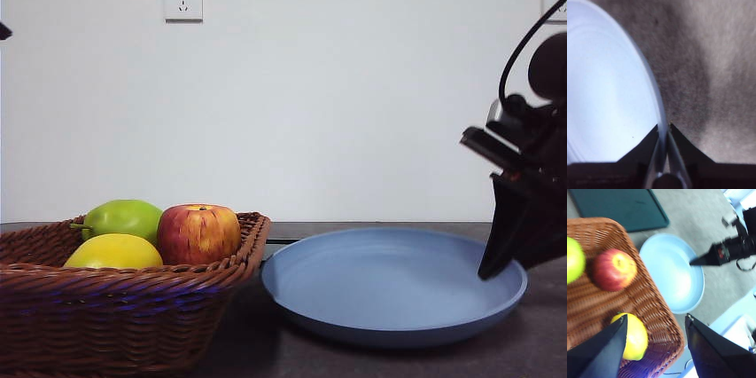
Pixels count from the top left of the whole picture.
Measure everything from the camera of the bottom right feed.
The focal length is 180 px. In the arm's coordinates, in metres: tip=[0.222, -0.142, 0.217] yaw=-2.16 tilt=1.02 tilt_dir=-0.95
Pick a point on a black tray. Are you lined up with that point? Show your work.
Black tray: pixel (619, 209)
Spot straight below the gripper: (591, 361)
Error right in the image ~ -0.003 m
Error up in the image ~ 0.364 m
Image right, in the arm's axes = (cos(yaw), sin(yaw)) = (cos(-2.16), sin(-2.16)) = (-0.556, -0.831)
Image up, in the arm's axes = (-sin(yaw), cos(yaw)) = (0.831, -0.556)
Move = error right * image right + error up * image up = -0.003 * (-0.556, -0.831) + 0.364 * (0.831, -0.556) = (0.304, -0.200) m
Target = tip + move = (0.222, -0.142) + (0.304, -0.200) = (0.526, -0.342) m
Distance to move = sqrt(0.304**2 + (-0.200)**2) = 0.364 m
Lined up (within 0.02 m)? 0.364 >= 0.02, so no
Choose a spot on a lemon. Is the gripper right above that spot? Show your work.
Lemon: pixel (635, 336)
Spot straight below the gripper: (591, 361)
Error right in the image ~ 0.049 m
Error up in the image ~ 0.031 m
Image right, in the arm's axes = (cos(yaw), sin(yaw)) = (cos(-2.16), sin(-2.16)) = (-0.556, -0.831)
Image up, in the arm's axes = (-sin(yaw), cos(yaw)) = (0.831, -0.556)
Move = error right * image right + error up * image up = 0.049 * (-0.556, -0.831) + 0.031 * (0.831, -0.556) = (-0.001, -0.058) m
Target = tip + move = (0.222, -0.142) + (-0.001, -0.058) = (0.221, -0.200) m
Distance to move = sqrt((-0.001)**2 + (-0.058)**2) = 0.058 m
Lined up (within 0.02 m)? 0.058 >= 0.02, so no
